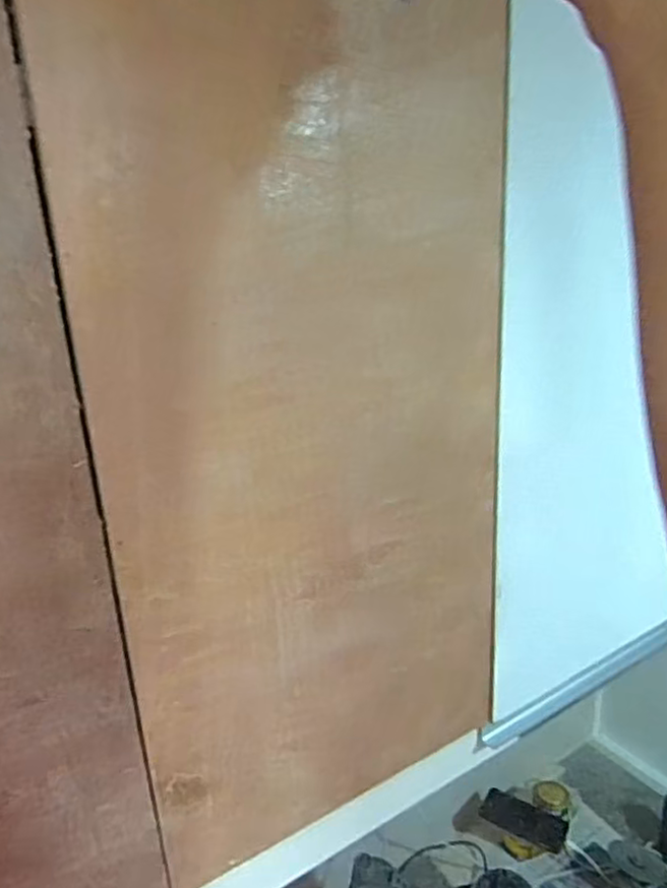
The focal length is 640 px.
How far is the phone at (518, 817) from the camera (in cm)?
131.4
